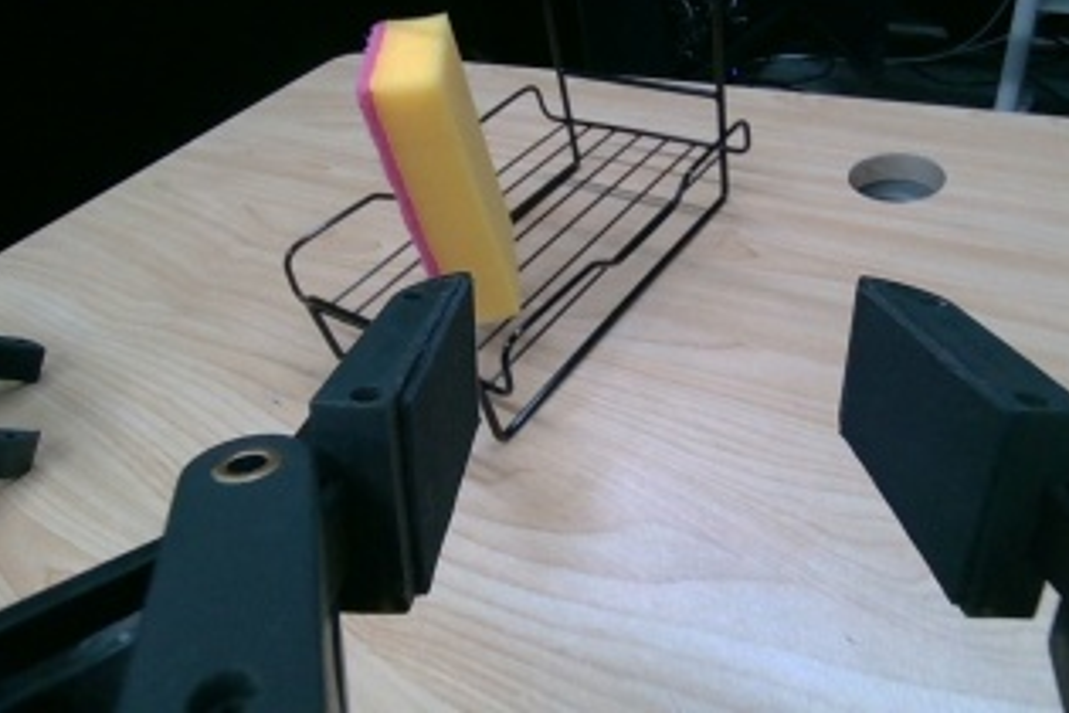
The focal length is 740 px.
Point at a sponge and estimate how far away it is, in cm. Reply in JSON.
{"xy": [415, 103], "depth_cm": 24.7}
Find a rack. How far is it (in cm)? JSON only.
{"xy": [615, 191], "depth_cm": 44.2}
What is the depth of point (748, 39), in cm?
188.4
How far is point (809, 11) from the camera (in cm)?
171.2
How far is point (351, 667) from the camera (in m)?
0.245
